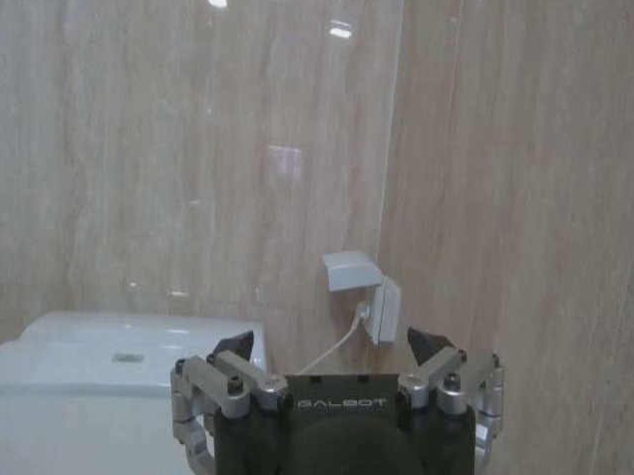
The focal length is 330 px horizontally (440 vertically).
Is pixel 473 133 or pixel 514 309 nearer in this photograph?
pixel 514 309

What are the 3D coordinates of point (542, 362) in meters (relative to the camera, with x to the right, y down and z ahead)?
(0.194, 0.081, 0.271)

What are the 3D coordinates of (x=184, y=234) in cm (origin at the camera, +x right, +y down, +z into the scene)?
(-24.0, -0.4, 58.6)

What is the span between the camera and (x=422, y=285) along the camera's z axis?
1.609 feet

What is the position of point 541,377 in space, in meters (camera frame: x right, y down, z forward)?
(0.193, 0.090, 0.271)

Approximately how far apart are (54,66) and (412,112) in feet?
1.989

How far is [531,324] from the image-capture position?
285mm

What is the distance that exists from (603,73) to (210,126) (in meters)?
0.531

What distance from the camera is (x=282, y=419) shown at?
0.113 m

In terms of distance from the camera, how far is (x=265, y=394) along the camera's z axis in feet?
0.381

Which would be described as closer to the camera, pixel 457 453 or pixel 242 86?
pixel 457 453

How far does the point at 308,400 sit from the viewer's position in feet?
0.399

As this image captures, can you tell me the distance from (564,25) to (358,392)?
12.19 inches

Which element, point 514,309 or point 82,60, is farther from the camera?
point 82,60

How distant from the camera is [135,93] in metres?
0.554

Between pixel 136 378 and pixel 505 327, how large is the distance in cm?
40.6

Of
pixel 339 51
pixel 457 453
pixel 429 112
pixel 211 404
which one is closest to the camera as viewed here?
pixel 457 453

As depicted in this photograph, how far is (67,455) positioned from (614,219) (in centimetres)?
47.3

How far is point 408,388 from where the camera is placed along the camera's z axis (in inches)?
4.69

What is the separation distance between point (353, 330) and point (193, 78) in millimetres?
450

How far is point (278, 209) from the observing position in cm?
60.6

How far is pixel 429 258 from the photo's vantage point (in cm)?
47.3

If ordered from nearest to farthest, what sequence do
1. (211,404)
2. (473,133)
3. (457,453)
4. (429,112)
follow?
(457,453) → (211,404) → (473,133) → (429,112)
